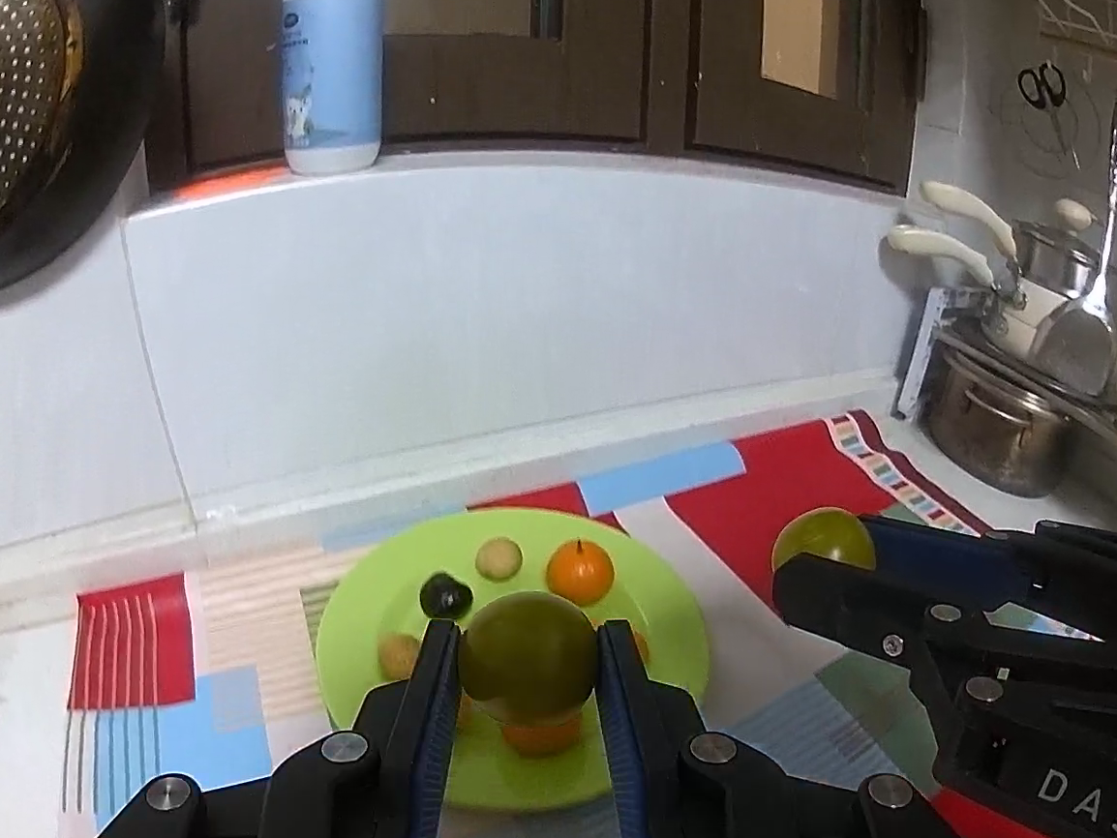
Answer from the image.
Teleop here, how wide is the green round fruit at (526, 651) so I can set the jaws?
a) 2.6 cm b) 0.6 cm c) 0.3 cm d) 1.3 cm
a) 2.6 cm
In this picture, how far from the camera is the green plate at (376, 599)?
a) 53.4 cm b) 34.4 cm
b) 34.4 cm
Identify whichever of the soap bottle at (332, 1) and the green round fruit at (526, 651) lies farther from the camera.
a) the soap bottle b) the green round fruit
a) the soap bottle
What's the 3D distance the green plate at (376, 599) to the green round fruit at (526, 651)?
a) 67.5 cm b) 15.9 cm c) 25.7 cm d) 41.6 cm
c) 25.7 cm
